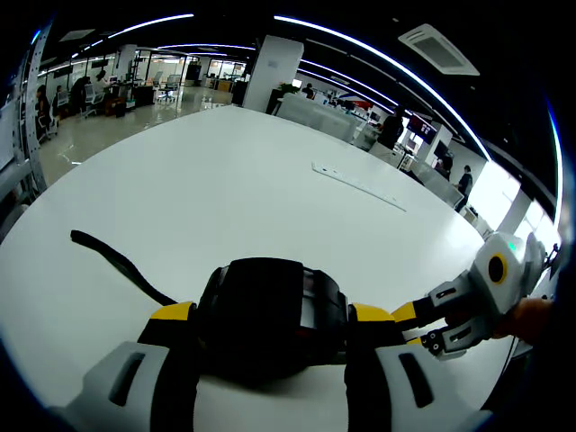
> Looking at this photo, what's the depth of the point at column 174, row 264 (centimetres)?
I'd say 15.3 centimetres.
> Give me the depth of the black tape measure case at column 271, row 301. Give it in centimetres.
Maybe 7.1 centimetres.
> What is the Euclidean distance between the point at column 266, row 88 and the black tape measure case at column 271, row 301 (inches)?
It's about 218.2 inches.
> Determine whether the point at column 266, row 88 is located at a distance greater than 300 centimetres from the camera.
yes
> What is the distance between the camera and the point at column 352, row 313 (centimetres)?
Maybe 9.4 centimetres.
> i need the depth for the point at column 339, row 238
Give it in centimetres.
Roughly 26.1 centimetres from the viewpoint.
